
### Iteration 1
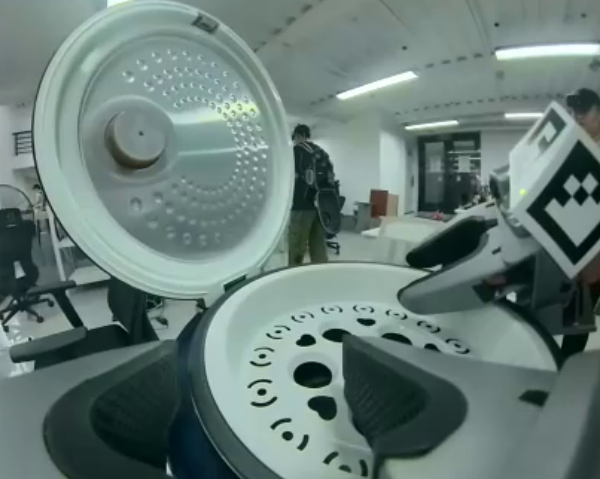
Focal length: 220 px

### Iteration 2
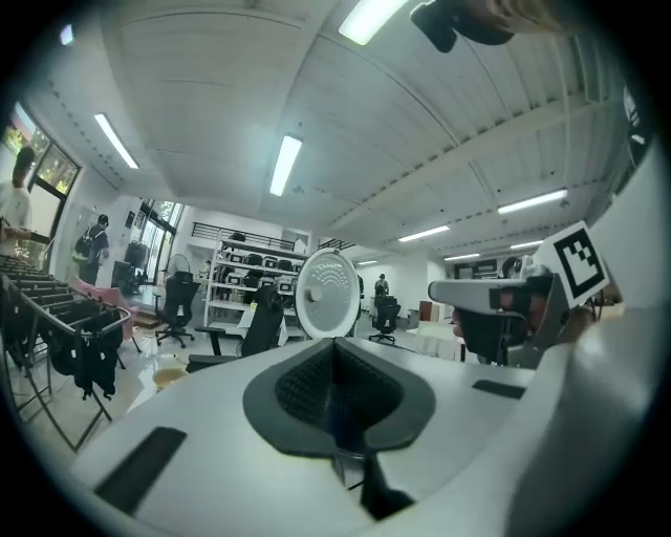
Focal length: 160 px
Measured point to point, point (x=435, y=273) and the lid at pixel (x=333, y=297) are 576.6 cm apart.
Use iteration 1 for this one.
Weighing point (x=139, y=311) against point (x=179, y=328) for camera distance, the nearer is point (x=139, y=311).
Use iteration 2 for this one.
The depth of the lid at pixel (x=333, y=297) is 46.8 cm.
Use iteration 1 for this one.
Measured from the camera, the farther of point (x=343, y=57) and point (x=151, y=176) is point (x=343, y=57).
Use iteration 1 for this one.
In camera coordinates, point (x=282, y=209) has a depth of 27.8 cm.
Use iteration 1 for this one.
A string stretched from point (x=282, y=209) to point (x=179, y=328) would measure 185.5 cm.
